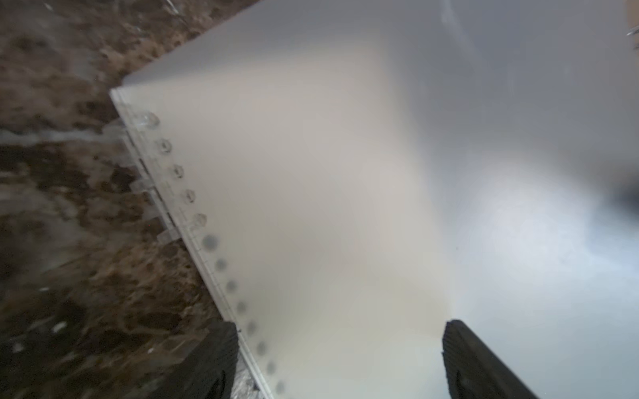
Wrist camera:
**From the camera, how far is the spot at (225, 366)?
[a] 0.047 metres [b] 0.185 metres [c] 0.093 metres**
[c] 0.093 metres

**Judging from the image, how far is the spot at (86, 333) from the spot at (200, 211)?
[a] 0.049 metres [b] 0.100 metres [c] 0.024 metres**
[a] 0.049 metres

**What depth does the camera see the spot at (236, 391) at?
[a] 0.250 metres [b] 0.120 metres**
[b] 0.120 metres

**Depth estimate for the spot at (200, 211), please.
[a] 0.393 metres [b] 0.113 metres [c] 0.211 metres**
[b] 0.113 metres

